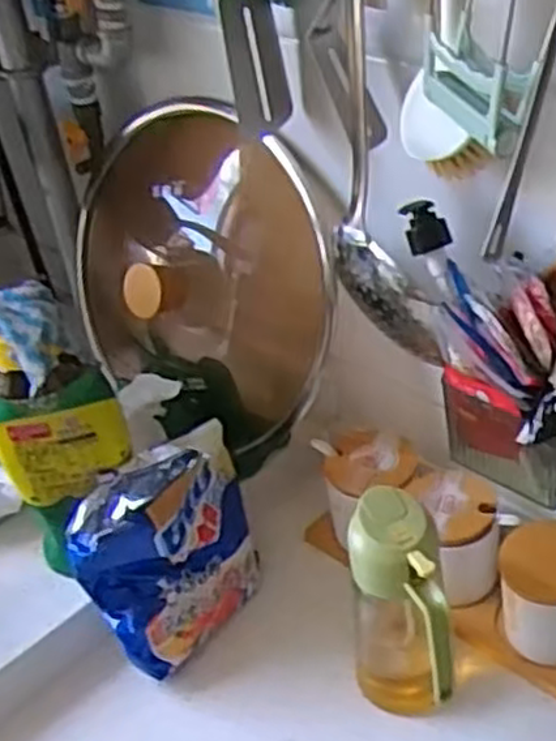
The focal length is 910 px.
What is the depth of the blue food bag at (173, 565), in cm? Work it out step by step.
Edges: (73, 577), (234, 470)
Real span ≈ 15.9 cm
Apparent span = √((234 − 73)² + (577 − 470)²) = 193 px
Depth = focal length × real span ÷ apparent span = 910 × 15.9 ÷ 193 = 75.0 cm
